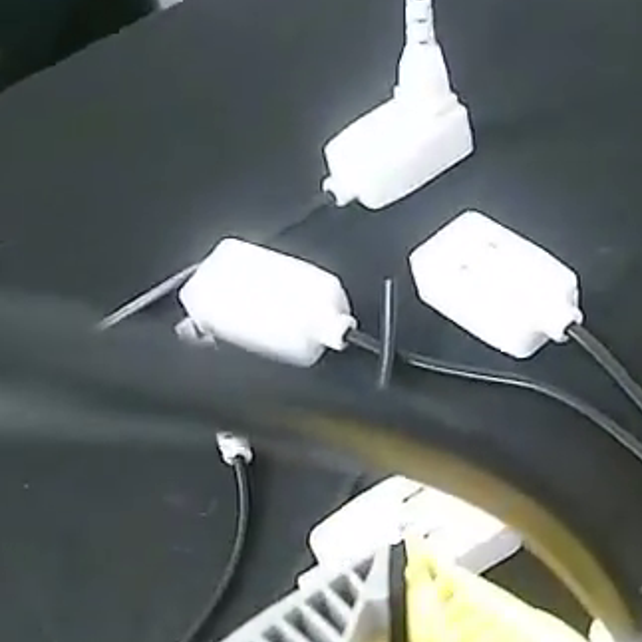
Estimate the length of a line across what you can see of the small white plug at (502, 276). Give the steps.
Real size ≈ 3.4 cm
Endpoints: (468, 331), (527, 239)
Size in the image = √((527 − 468)² + (331 − 239)²) = 109 px
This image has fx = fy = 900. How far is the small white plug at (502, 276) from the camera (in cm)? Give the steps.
Depth = focal length × real size ÷ size in the image = 900 × 3.4 ÷ 109 = 28.1 cm
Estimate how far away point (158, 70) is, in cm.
40.8
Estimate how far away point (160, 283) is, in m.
0.328
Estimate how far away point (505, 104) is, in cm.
35.2
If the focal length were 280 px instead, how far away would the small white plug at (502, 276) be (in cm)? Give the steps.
Depth = focal length × real size ÷ size in the image = 280 × 3.4 ÷ 109 = 8.7 cm
